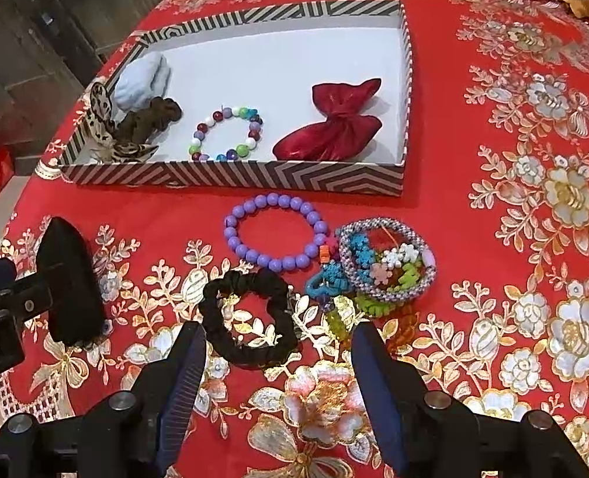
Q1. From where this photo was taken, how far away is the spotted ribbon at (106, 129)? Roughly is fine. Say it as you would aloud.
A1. thirty-two centimetres

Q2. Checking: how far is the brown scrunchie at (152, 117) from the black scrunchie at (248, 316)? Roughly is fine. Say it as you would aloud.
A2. twenty-three centimetres

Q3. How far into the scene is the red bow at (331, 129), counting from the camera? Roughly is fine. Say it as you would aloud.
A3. twenty-six centimetres

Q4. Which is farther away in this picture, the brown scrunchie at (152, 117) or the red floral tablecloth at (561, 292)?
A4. the brown scrunchie

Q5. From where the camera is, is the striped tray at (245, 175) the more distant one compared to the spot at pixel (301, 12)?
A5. no

